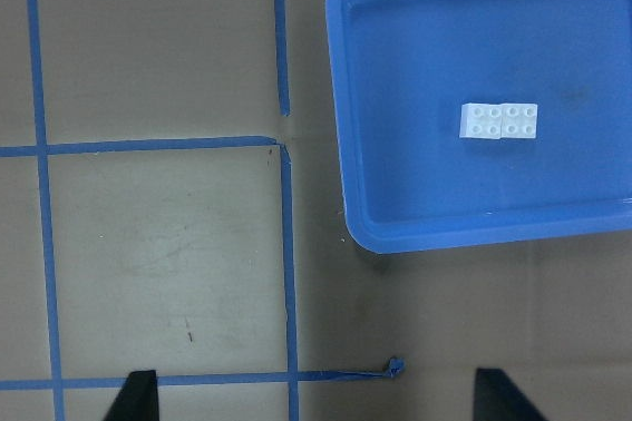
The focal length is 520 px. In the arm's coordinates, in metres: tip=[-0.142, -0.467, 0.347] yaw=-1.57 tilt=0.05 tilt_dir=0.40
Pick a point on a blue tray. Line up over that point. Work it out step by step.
Blue tray: pixel (433, 35)
Spot straight below the gripper: (297, 225)
Offset right in the image ≈ 0.132 m
Offset up in the image ≈ 0.185 m
Image right, in the arm's axes = (cos(yaw), sin(yaw)) = (cos(-1.57), sin(-1.57)) = (0.001, -1.000)
Image up, in the arm's axes = (-sin(yaw), cos(yaw)) = (1.000, 0.001)
Move = offset right × image right + offset up × image up = 0.132 × (0.001, -1.000) + 0.185 × (1.000, 0.001) = (0.185, -0.132) m
Target = tip + move = (-0.142, -0.467) + (0.185, -0.132) = (0.043, -0.599) m
Length of the move = √(0.185² + (-0.132)²) = 0.227 m
Lined up already (within 0.02 m)? 0.227 ≥ 0.02, so no
